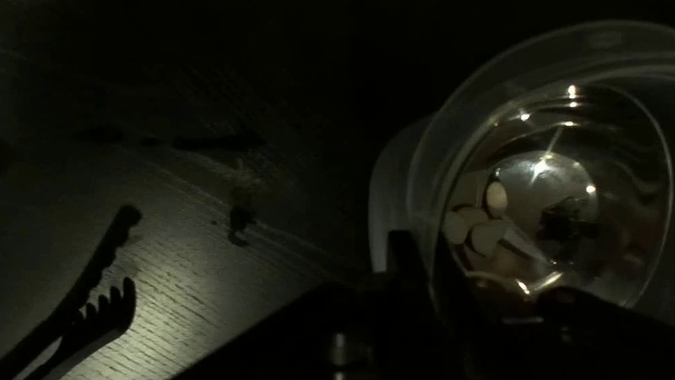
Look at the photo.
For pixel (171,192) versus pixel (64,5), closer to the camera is pixel (64,5).
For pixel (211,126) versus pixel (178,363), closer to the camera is pixel (211,126).
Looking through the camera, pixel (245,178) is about 30.5 centimeters away.
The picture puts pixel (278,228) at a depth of 32.3 centimeters.
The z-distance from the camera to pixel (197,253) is 31.0 centimeters.
